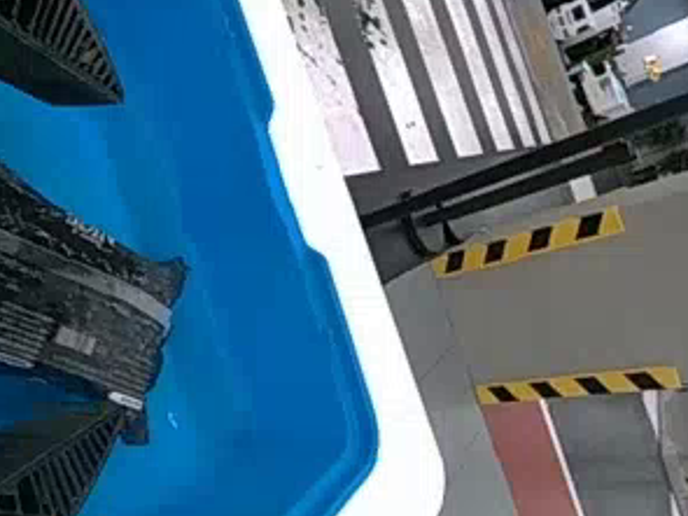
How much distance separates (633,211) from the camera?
189.9cm

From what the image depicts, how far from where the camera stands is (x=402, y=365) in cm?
46.8

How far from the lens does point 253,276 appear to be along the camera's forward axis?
0.284m

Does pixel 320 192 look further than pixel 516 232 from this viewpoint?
No

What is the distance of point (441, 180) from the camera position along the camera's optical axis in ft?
9.024

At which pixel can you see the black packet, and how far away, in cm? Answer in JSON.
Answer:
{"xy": [31, 281], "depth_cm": 17.8}

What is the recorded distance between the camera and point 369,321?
440 millimetres

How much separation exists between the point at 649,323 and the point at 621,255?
27.2 centimetres

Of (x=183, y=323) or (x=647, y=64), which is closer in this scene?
(x=183, y=323)

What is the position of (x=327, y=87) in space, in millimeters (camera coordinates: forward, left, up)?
(2015, 68, 683)

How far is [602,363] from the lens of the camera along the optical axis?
2.067 m

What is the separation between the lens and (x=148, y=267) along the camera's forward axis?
0.215 m

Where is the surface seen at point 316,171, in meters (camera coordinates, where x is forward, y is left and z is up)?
(0.431, 0.025, 0.074)

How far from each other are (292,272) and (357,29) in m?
2.378

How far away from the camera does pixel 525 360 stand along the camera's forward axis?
2222 mm

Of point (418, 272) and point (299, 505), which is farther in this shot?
point (418, 272)

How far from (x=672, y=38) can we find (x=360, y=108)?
630.3 centimetres

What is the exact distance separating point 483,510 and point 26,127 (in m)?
2.350
